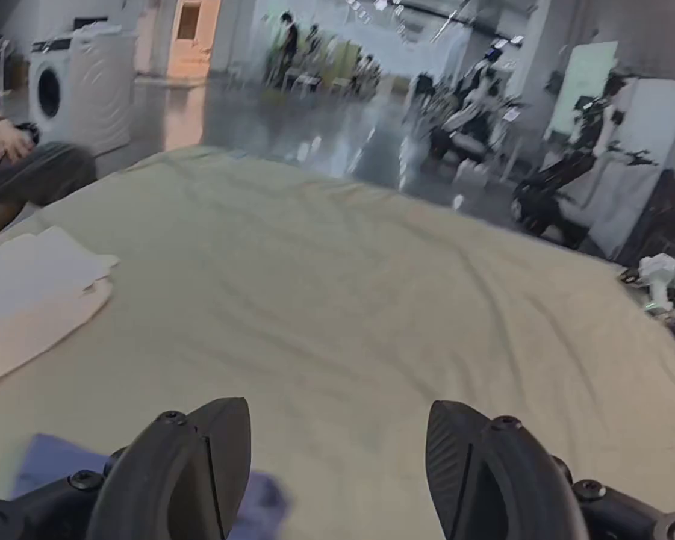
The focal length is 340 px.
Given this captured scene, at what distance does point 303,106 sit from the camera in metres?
4.767

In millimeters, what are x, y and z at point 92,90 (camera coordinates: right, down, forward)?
(-1557, -1123, 1591)

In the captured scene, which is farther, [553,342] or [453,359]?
[553,342]

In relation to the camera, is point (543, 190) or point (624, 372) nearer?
point (624, 372)

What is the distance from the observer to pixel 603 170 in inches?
108.76

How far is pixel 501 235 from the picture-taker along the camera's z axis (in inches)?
37.99

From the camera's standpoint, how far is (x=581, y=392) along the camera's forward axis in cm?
47.0

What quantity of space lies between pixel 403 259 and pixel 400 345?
10.24 inches

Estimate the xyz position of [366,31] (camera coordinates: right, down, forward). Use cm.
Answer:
(58.2, -495.0, 594.1)

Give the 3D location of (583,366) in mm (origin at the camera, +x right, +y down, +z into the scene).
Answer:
(473, 191, 529)

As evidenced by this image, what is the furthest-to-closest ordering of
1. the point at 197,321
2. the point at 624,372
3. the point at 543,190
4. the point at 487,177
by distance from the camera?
the point at 487,177 > the point at 543,190 > the point at 624,372 > the point at 197,321

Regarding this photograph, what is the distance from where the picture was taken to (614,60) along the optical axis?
7.467 feet

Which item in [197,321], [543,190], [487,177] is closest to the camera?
[197,321]

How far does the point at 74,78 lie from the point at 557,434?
2.549 meters

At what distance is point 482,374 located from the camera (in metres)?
0.472

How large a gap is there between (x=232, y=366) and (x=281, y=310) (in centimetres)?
12.7

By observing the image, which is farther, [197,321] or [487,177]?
[487,177]

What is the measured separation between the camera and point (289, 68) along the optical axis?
224.47 inches

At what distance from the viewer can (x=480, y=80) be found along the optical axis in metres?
3.237

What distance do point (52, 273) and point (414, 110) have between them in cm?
657.8

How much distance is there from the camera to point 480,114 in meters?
3.624

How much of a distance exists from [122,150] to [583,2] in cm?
679.9

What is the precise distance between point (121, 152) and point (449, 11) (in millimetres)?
6734
